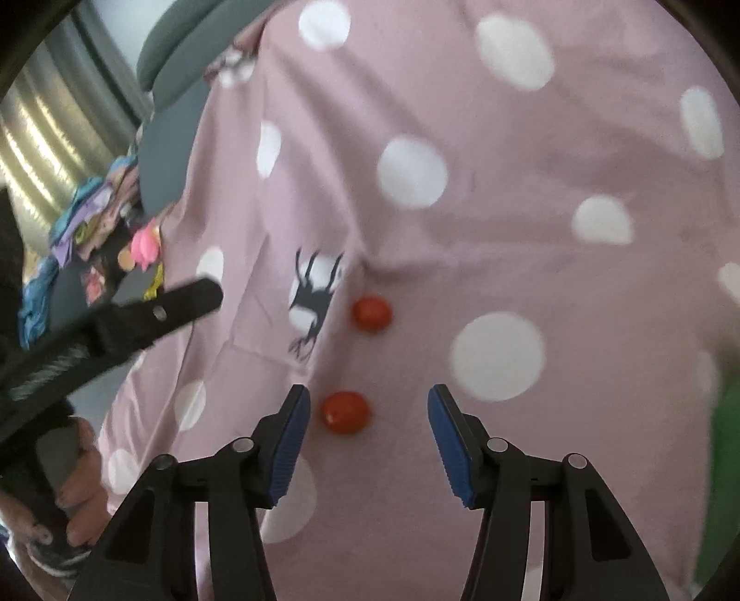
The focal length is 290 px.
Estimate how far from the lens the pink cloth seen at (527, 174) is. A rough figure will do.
That's 8 in.

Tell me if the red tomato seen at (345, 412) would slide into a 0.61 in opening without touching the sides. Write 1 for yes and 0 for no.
0

